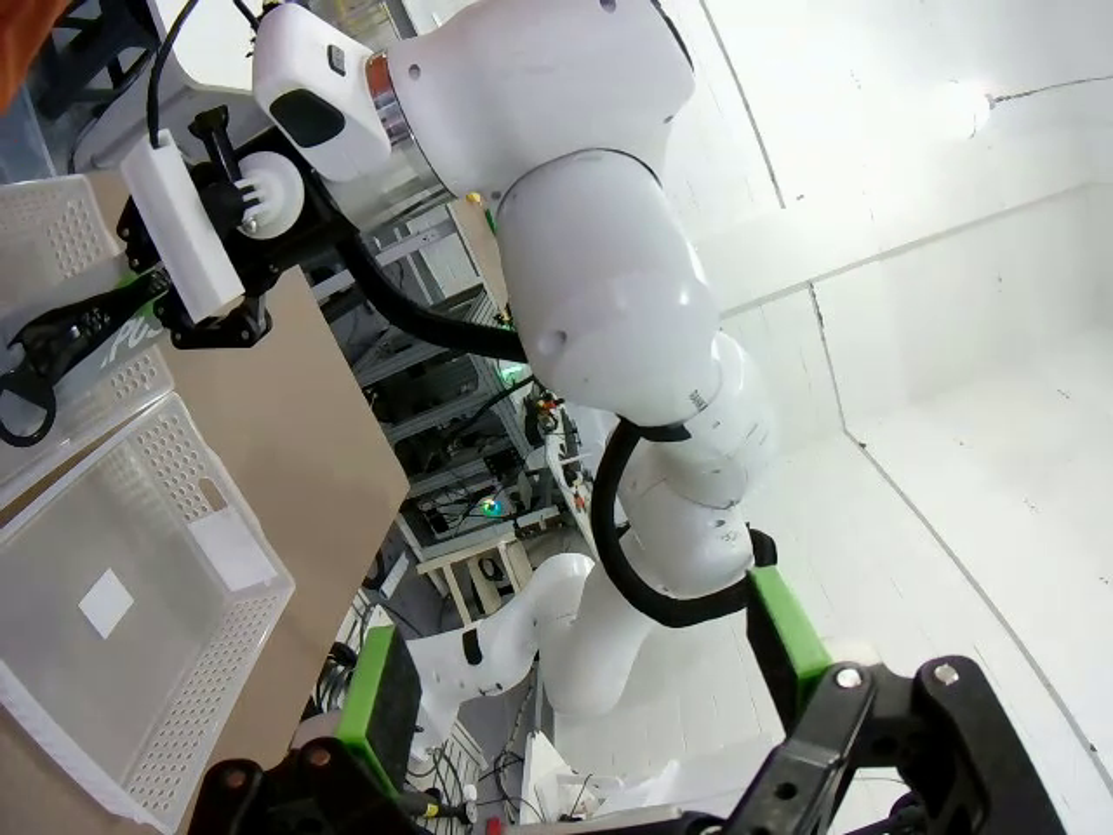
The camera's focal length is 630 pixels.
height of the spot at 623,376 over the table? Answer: It's 428 mm up.
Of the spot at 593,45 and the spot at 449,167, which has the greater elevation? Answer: It's the spot at 593,45.
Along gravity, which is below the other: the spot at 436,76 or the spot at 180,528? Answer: It's the spot at 180,528.
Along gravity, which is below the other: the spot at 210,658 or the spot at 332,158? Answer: The spot at 210,658 is lower.
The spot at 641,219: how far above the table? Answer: It's 460 mm up.
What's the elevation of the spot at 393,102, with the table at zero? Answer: It's 378 mm up.
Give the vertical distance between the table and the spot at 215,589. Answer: Its height is 0 mm.
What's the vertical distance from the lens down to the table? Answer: The camera is at 438 mm.
